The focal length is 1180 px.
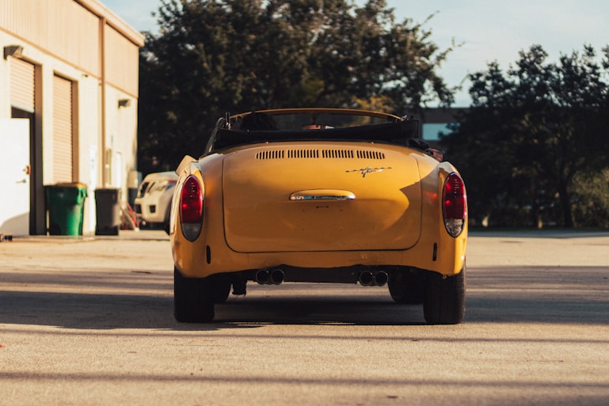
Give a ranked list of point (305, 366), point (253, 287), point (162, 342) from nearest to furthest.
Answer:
point (305, 366) < point (162, 342) < point (253, 287)

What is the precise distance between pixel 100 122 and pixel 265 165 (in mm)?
26688

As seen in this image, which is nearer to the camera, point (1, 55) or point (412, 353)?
point (412, 353)

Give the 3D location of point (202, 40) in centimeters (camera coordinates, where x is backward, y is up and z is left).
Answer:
(-5066, 699, 440)

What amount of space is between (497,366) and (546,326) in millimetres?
1994

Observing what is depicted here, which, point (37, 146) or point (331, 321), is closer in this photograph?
point (331, 321)

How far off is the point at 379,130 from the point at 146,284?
436cm

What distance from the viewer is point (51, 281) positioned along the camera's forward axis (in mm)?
11694

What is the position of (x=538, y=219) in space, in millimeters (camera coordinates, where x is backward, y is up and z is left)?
(-63252, -896, -12635)

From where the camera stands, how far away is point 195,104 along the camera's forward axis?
166ft

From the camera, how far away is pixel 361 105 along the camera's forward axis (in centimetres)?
5123

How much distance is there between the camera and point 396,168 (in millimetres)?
7220

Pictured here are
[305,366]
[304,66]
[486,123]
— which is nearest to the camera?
[305,366]

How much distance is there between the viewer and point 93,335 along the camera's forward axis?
22.8ft

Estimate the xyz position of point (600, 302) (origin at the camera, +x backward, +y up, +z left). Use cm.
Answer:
(-950, -81, -240)

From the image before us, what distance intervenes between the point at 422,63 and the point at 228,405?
47.5 m

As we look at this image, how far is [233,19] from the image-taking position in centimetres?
5063

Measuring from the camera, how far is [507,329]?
24.0 ft

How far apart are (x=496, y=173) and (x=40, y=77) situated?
3678cm

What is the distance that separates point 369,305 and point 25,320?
2876 mm

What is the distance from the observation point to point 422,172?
7.23m

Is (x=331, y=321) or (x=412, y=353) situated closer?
(x=412, y=353)

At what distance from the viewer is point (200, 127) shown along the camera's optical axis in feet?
168
